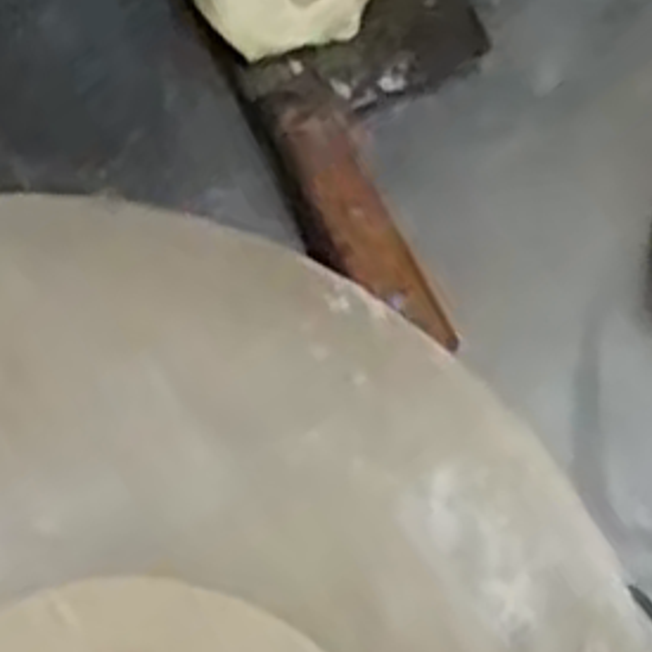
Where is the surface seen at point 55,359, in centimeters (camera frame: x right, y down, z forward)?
(-8.0, 0.9, 43.7)

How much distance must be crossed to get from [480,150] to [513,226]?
35mm

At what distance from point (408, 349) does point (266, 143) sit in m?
0.183

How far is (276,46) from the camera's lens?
23.40 inches

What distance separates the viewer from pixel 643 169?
63.4 cm

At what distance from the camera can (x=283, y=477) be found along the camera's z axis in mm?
434

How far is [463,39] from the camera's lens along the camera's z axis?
0.642 metres

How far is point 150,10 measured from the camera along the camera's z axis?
61.9cm

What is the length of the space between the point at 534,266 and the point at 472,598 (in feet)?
0.752

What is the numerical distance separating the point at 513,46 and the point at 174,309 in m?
0.253

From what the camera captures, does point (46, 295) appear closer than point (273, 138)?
Yes

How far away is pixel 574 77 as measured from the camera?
0.638 m

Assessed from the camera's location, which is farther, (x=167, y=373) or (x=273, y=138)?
(x=273, y=138)

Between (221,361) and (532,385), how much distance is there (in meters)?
0.201

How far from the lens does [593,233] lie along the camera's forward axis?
0.623 meters

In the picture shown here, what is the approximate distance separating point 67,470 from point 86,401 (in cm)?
2.2

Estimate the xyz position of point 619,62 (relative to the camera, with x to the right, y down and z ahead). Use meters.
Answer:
(0.119, -0.106, 0.640)

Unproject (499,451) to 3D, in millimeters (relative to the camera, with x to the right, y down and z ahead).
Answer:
(50, 37, 441)

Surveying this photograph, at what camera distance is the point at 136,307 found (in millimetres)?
445

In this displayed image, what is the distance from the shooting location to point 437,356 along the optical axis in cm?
45.0
